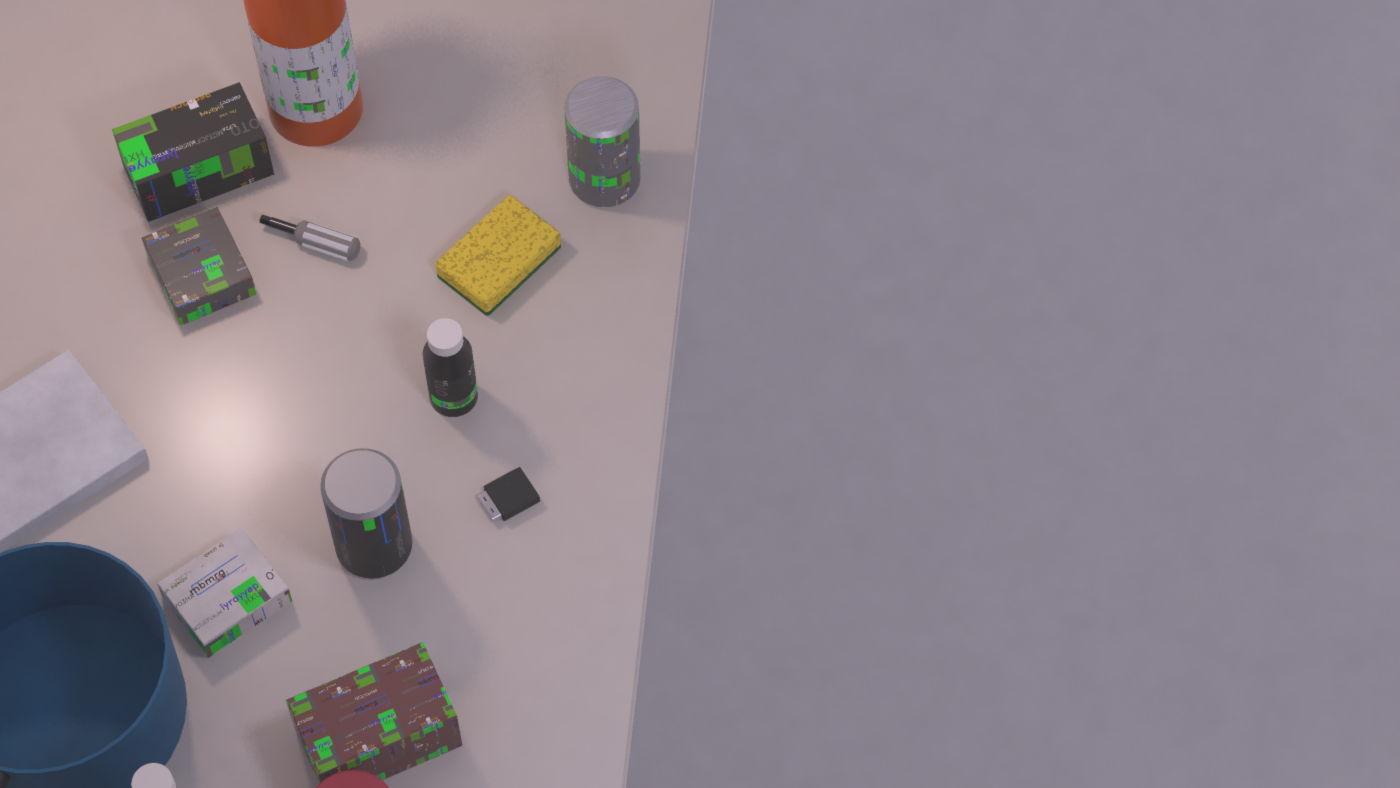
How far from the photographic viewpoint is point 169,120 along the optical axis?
2.576m

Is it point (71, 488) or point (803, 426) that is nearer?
point (71, 488)

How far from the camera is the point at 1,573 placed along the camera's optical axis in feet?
7.649

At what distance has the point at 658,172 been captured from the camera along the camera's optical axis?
8.620 ft

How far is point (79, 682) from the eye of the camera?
2.378 metres

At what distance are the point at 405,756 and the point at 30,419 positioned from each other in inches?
18.27

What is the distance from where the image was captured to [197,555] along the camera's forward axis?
2439 millimetres

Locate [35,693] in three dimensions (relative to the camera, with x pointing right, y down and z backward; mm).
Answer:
(-553, 249, -2373)

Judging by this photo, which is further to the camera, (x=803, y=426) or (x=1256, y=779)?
(x=803, y=426)

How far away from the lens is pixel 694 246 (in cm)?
363.1

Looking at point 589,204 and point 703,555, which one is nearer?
point 589,204

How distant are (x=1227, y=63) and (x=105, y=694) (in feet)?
6.436

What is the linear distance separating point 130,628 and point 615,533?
417mm

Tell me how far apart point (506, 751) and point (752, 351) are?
4.176 feet

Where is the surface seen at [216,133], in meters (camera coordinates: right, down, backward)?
(-0.435, -0.235, -2.569)

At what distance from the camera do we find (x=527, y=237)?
8.411ft

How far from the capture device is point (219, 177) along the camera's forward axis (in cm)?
258.9
